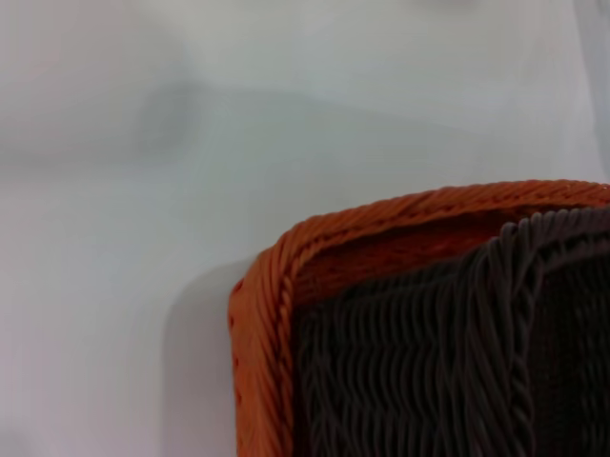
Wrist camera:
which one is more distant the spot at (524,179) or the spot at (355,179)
I think the spot at (524,179).
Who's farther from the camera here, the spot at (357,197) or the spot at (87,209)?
That would be the spot at (357,197).
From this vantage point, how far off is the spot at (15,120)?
It's 253 mm away.
